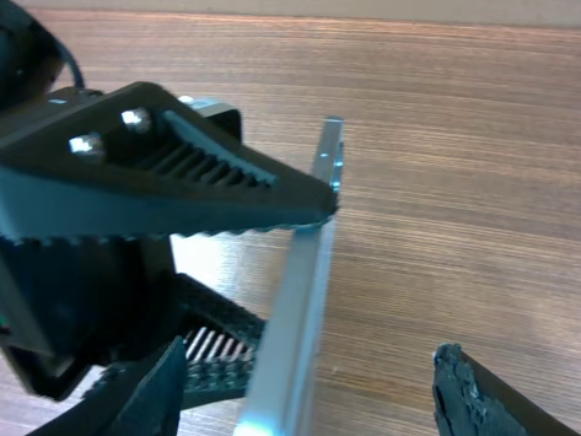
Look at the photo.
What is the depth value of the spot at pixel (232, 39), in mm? 481
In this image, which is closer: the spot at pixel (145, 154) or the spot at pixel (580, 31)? spot at pixel (145, 154)
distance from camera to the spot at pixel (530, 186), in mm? 348
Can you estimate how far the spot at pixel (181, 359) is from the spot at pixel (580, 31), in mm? 501
